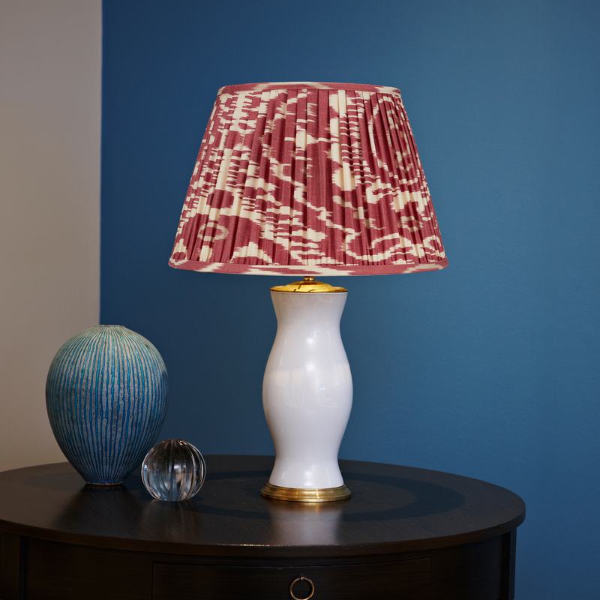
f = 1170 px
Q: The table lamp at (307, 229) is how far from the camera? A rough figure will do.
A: Approximately 5 ft
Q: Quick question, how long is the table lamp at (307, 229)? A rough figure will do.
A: Approximately 2 ft
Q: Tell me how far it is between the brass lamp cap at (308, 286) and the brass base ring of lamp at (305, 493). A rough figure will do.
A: Approximately 1 ft
